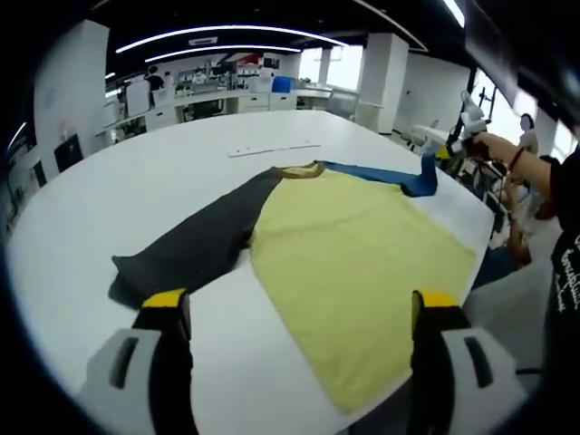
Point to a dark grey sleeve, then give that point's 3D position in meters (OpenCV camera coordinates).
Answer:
(195, 246), at (-0.150, 0.046, 0.248)

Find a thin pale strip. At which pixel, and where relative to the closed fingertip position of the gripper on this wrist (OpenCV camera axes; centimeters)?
(271,149), offset (-7.7, -24.2, 41.6)

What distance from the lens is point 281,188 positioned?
14.79 inches

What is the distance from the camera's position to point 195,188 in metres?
0.358

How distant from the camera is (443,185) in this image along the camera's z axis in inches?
20.17

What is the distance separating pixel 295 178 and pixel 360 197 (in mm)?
141

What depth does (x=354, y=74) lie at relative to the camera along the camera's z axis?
4278 mm

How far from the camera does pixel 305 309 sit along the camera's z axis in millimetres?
200

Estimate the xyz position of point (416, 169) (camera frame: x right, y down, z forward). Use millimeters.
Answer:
(416, -159, 573)

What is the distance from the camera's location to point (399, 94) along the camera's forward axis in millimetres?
3518

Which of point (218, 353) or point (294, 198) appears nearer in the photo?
point (218, 353)

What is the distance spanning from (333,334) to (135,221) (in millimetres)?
378

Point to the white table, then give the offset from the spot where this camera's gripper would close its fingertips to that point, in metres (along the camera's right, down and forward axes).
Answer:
[136, 190], offset (-0.390, -0.107, 0.214)

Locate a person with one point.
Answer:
(569, 240)

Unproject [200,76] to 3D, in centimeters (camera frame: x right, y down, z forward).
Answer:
(-292.8, -411.4, 407.5)

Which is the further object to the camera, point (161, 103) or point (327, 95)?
point (327, 95)

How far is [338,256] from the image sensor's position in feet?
0.864

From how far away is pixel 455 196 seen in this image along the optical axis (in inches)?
18.34

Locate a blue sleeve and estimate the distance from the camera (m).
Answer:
(384, 174), 0.484 m

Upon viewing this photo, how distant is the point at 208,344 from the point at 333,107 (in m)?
2.922

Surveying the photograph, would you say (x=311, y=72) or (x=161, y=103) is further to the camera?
(x=311, y=72)

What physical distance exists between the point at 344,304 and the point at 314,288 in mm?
42
